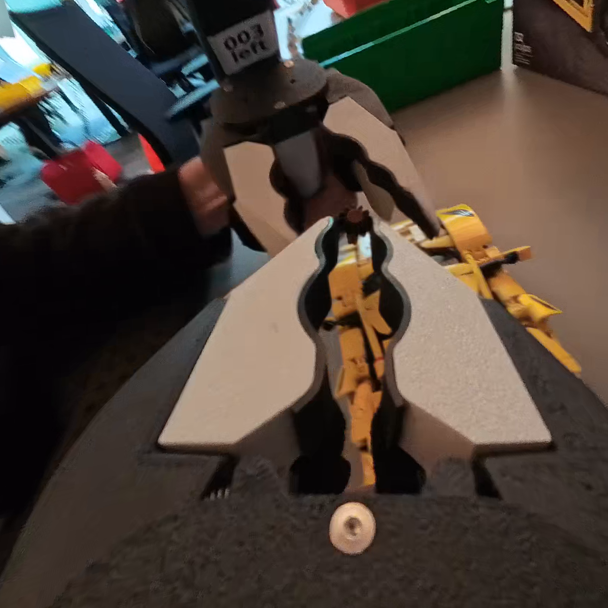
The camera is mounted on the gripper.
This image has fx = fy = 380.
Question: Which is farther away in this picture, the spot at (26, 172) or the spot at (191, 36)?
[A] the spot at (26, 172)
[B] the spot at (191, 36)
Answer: A

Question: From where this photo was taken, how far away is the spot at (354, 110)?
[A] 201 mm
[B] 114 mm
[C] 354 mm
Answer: A

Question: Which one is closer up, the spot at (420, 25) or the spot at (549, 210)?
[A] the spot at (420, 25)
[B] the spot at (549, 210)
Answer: B

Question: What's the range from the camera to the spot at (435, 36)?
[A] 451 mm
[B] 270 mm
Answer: A

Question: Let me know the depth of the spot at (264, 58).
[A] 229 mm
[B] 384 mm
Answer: A

